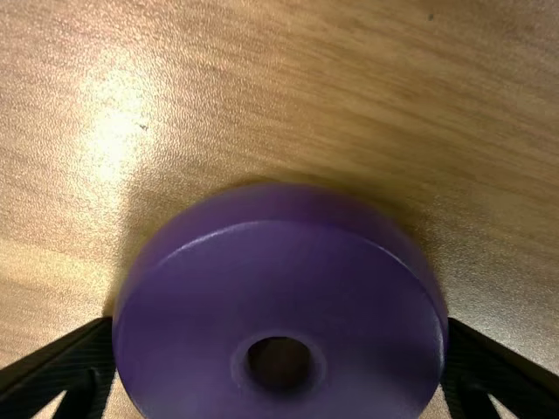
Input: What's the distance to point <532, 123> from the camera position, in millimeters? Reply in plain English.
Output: Seen from the camera, point <532, 123> lies at a depth of 74 millimeters.
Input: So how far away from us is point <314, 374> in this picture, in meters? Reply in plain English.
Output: The camera sees point <314, 374> at a depth of 0.077 meters.
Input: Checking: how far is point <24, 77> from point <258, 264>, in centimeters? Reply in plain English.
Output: The Euclidean distance from point <24, 77> to point <258, 264> measures 6.3 centimeters.
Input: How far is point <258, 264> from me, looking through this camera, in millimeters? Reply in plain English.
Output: Looking through the camera, point <258, 264> is about 65 millimeters away.
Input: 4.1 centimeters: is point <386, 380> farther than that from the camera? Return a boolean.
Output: True
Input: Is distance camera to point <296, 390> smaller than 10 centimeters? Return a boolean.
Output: True
